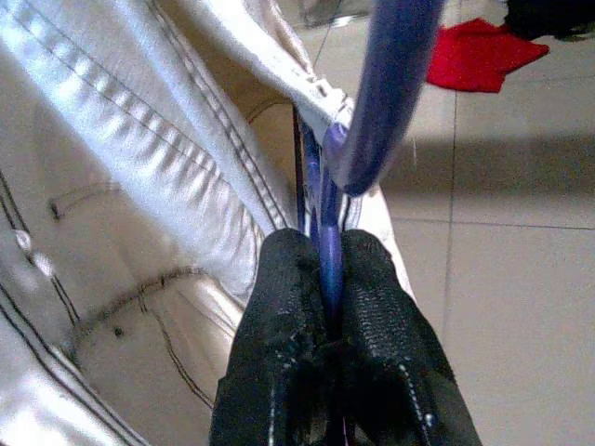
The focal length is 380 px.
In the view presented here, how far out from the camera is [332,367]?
0.197 feet

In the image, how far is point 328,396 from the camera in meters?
0.059

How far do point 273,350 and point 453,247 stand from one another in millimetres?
890

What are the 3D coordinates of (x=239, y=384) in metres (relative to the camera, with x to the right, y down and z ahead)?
(-0.009, 0.025, 0.056)

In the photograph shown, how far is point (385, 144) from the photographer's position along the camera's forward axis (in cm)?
5.0

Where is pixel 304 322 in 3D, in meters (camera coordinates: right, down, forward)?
(0.001, 0.017, 0.061)

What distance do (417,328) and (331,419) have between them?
0.066 feet

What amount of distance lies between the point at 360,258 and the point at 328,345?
2.0 cm

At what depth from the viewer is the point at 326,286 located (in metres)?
0.071

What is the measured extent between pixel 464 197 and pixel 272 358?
3.183 ft

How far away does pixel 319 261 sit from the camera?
0.075 m

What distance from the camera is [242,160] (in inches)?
3.84

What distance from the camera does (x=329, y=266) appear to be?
7.1 cm

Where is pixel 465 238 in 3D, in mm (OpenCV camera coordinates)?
(393, 41, 871)

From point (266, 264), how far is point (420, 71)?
0.150 feet

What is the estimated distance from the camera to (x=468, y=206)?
910 millimetres

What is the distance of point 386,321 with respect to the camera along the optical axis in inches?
2.40
